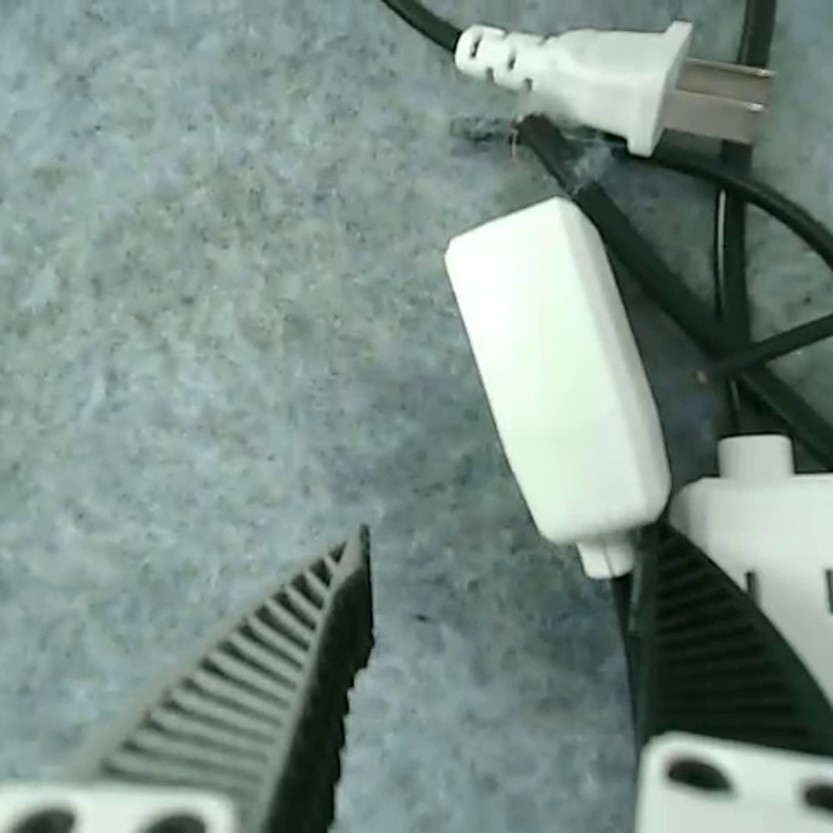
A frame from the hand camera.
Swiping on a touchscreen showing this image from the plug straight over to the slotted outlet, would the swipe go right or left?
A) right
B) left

A)

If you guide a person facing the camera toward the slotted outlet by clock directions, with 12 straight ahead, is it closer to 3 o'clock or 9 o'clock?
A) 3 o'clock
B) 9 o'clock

B)

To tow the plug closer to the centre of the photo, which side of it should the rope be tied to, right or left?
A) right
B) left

B)

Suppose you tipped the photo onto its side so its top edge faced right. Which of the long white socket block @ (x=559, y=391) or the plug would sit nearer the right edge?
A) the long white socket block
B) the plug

B)

